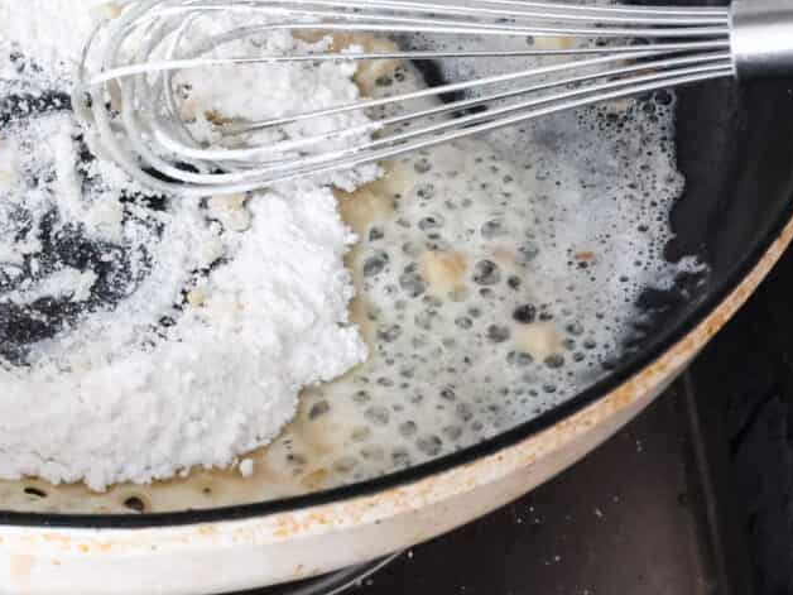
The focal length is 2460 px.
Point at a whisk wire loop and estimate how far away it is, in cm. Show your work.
Location: (356, 38)
Endpoints: (73, 97), (729, 43)
Size in the image = √((729 − 73)² + (97 − 43)²) = 658 px
True size ≈ 12.0 cm
Depth = focal length × true size / size in the image = 2460 × 12.0 / 658 = 44.9 cm
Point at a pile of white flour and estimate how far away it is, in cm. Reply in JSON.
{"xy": [11, 238], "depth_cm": 45.4}
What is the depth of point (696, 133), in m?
0.455
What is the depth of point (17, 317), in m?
0.441
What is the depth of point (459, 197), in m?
0.452
